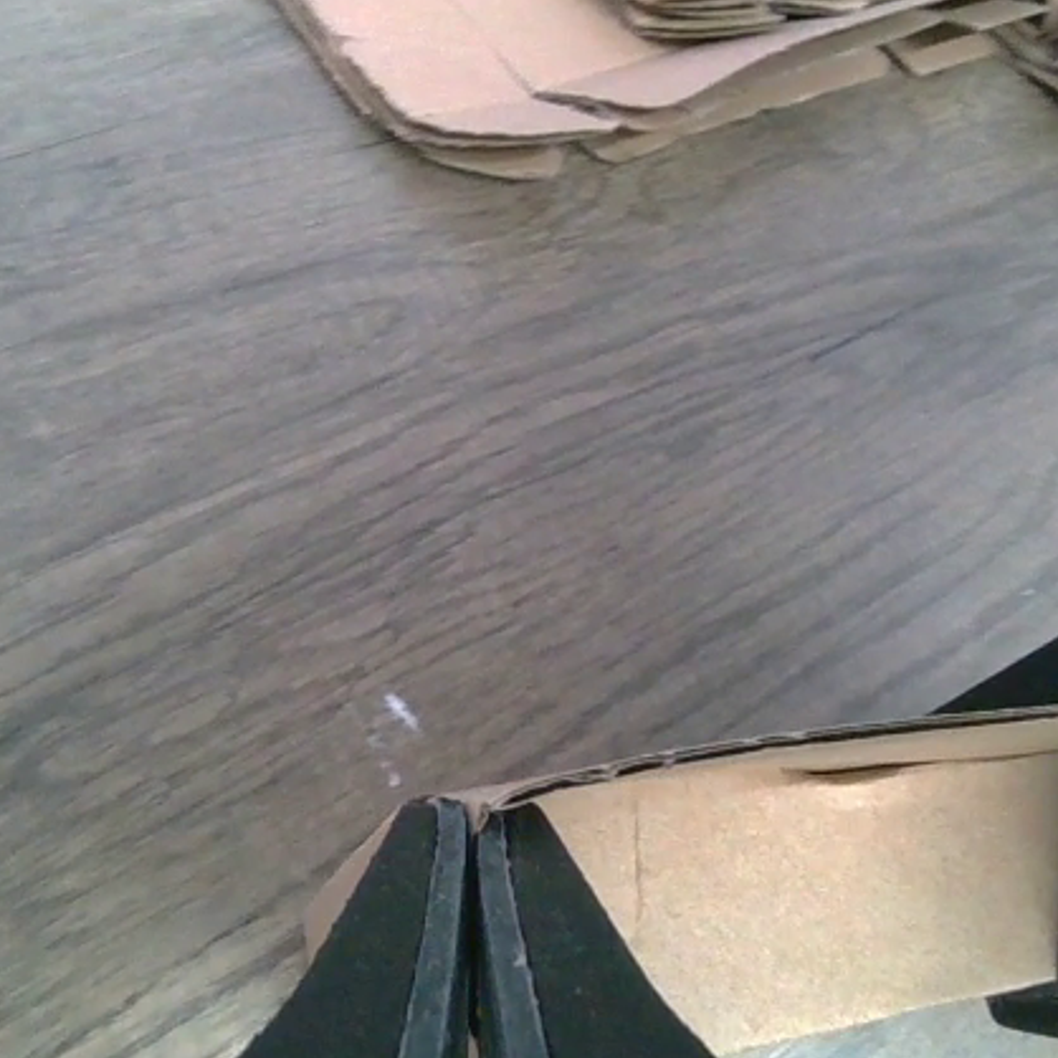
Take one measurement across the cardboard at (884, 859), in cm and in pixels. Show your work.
Physical span ~ 3.1 cm
Edge pixels: (860, 729), (912, 1008)
Span in the image = sqrt((912 - 860)**2 + (1008 - 729)**2) = 284 px
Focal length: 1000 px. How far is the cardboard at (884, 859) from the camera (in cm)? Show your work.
Depth = focal length * physical span / span in the image = 1000 * 3.1 / 284 = 10.9 cm
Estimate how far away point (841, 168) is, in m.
0.393
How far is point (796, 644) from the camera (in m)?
0.285
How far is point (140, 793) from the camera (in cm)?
23.2
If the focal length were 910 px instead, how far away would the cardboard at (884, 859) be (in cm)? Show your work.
Depth = focal length * physical span / span in the image = 910 * 3.1 / 284 = 9.9 cm
